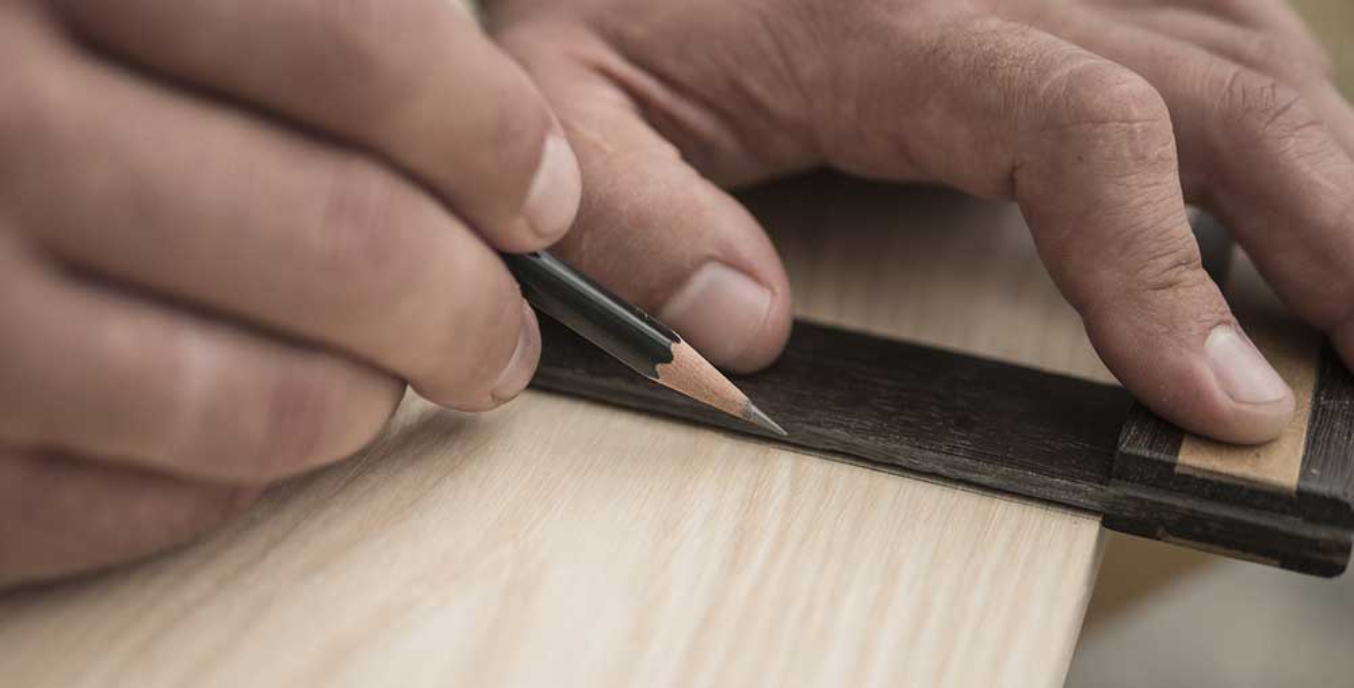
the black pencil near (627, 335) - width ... 0.7cm.
